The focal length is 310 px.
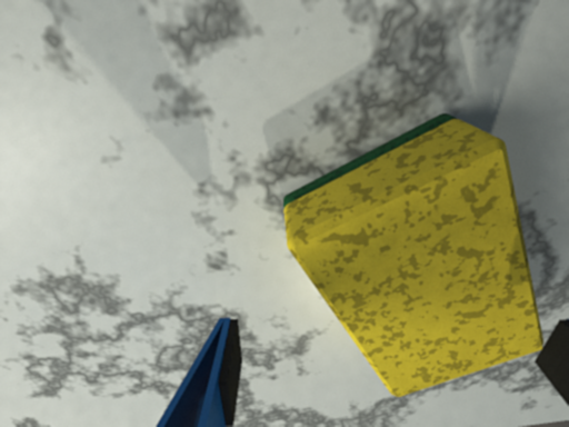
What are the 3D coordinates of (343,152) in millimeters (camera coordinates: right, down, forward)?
(20, -20, 105)

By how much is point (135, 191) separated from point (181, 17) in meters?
0.057

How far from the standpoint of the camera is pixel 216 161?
4.10 inches

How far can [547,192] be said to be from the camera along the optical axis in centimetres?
11.6

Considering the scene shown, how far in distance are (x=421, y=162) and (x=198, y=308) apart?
108 millimetres

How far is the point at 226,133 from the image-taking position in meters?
0.100

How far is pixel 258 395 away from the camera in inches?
6.90

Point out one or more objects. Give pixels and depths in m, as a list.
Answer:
- sponge (421, 255): 0.091 m

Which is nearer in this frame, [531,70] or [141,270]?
[531,70]

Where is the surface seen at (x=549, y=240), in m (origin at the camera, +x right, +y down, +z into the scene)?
(0.108, 0.011, 0.128)

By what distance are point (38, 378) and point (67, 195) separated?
4.52 inches

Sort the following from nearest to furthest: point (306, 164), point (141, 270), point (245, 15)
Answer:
1. point (245, 15)
2. point (306, 164)
3. point (141, 270)

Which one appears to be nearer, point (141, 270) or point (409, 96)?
point (409, 96)

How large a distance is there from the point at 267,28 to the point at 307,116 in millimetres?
26

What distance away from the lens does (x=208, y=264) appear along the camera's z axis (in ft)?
0.414

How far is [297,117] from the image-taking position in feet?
0.321

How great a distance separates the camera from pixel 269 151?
103mm

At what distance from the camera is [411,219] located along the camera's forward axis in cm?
8.4
